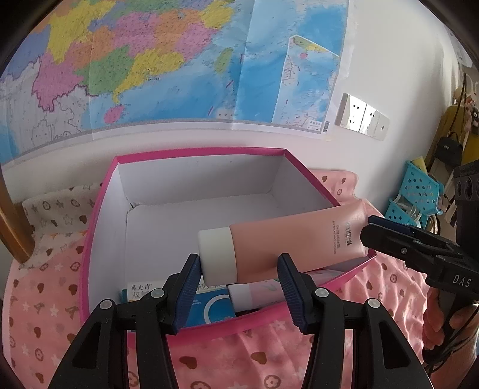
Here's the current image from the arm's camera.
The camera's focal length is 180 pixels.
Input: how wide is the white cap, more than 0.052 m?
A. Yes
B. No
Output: B.
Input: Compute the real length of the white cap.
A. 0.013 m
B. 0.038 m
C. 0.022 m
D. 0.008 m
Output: B.
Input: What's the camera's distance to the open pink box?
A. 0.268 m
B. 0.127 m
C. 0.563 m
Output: A.
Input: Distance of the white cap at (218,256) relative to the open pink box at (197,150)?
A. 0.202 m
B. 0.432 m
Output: A.
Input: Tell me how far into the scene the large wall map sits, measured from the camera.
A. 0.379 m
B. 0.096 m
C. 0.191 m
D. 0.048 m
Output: C.
